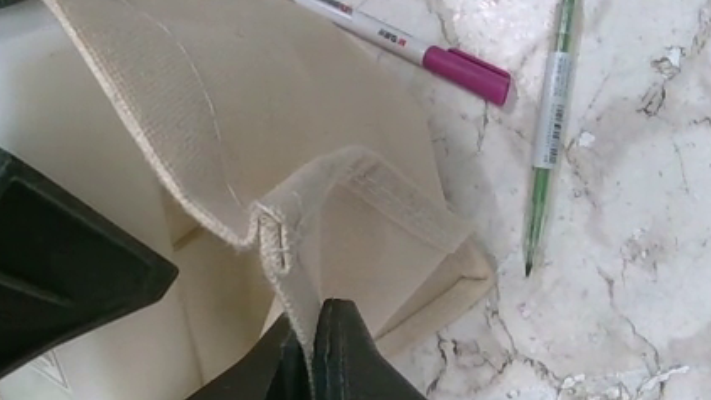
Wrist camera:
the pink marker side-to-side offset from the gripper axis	Right by 63 millimetres
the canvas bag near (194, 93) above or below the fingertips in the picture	Above
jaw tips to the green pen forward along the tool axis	143 millimetres
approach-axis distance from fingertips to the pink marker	155 millimetres
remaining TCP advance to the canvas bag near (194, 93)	32 millimetres
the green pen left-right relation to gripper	Right
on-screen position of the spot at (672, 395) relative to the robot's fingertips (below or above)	Below
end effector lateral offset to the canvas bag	Left by 26 millimetres
